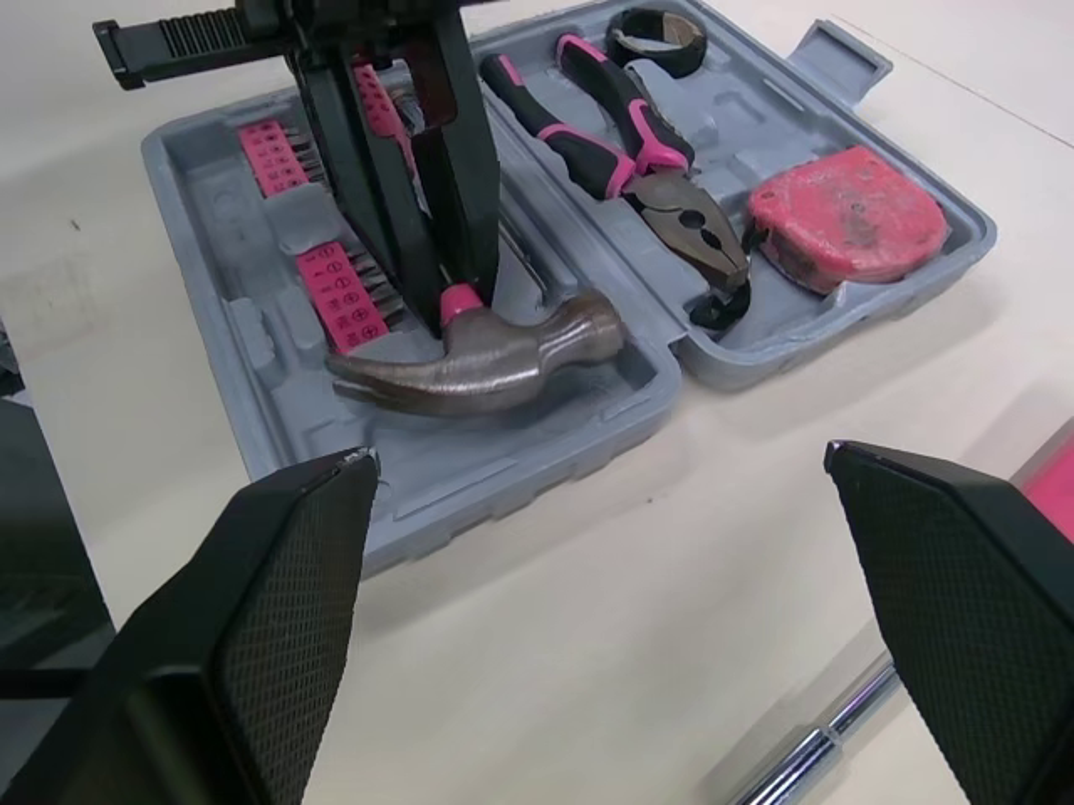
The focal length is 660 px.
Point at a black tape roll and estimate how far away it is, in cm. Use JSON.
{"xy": [631, 25], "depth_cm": 30.3}
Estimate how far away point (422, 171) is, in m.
0.180
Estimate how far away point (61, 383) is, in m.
0.210
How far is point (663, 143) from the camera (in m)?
0.249
